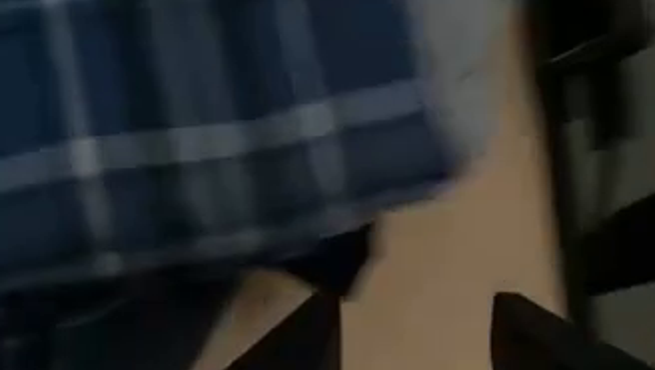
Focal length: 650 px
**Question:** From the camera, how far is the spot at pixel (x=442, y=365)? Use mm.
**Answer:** ~257 mm

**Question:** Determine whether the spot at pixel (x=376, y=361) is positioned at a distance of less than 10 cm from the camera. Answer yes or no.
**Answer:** no

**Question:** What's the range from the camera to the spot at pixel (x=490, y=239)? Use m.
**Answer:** ~0.279 m

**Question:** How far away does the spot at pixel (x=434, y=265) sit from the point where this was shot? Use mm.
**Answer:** ~266 mm

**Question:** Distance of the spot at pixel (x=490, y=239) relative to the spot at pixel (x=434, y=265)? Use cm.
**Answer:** ~3.2 cm

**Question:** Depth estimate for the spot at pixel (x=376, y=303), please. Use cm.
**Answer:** ~25.2 cm

